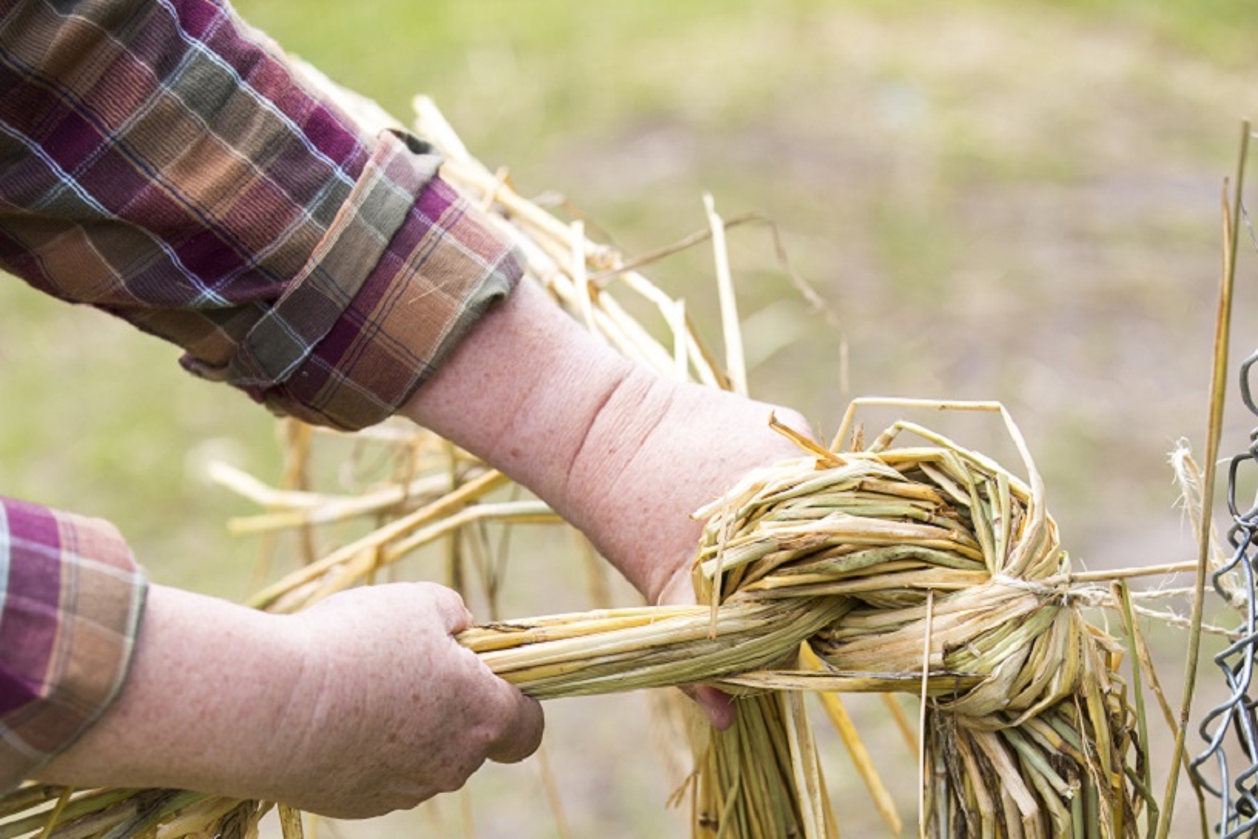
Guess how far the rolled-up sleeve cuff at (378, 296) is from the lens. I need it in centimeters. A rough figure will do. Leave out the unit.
93
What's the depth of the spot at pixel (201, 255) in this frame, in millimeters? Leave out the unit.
914
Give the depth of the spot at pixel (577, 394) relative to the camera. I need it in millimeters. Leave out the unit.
936
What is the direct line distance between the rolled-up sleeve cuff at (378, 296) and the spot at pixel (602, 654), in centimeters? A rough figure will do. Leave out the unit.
21
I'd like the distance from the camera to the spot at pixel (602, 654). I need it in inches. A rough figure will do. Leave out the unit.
32
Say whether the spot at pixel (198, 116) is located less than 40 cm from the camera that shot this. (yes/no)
No
